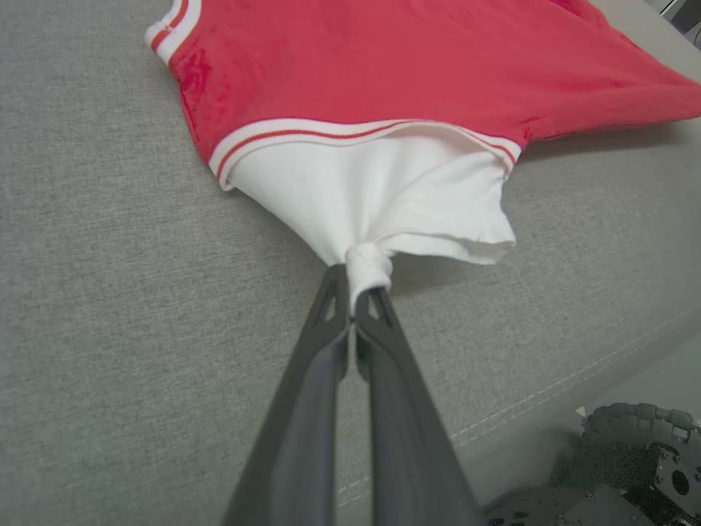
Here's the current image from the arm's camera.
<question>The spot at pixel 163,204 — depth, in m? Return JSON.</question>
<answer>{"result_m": 0.156}</answer>
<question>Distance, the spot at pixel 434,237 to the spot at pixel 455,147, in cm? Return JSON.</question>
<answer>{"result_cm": 6.5}</answer>
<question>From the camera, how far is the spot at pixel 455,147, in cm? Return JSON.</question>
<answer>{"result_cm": 17.8}</answer>
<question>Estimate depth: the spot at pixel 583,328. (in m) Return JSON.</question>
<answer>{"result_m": 0.208}</answer>
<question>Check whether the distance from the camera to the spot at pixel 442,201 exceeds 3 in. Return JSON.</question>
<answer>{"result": true}</answer>
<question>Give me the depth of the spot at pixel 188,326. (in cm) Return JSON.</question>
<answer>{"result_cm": 14.3}</answer>
